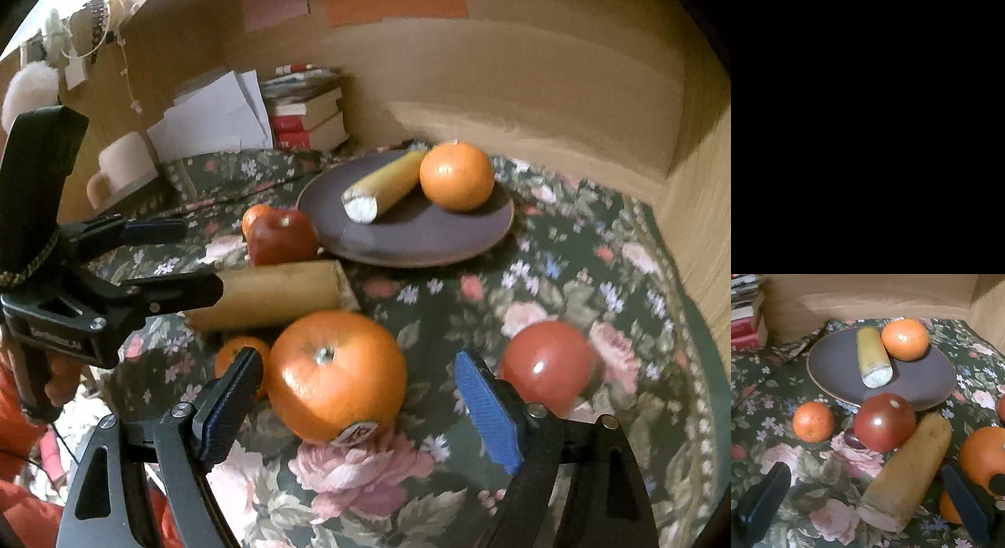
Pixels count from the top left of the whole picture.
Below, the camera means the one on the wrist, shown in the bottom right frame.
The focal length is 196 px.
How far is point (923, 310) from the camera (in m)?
0.418
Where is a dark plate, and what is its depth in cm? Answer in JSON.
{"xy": [931, 376], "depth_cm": 25.1}
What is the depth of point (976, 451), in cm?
13.4
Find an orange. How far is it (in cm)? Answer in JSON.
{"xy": [905, 340], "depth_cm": 24.1}
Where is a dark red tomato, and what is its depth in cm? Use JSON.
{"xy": [884, 422], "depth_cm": 13.7}
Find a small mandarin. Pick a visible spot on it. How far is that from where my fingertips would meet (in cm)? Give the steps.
Where the fingertips would meet: pixel (866, 460), depth ≈ 13.1 cm
Small mandarin: pixel (813, 422), depth ≈ 15.8 cm
Ahead = object depth - fingertip depth = 15.8 - 13.1 = 2.7 cm
Right of the fingertips ≈ -4.4 cm
Down from the fingertips ≈ -2.4 cm
Total distance = √(ahead² + right² + down²) = √(2.7² + (-4.4)² + (-2.4)²) = 5.7 cm
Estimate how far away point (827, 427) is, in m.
0.165
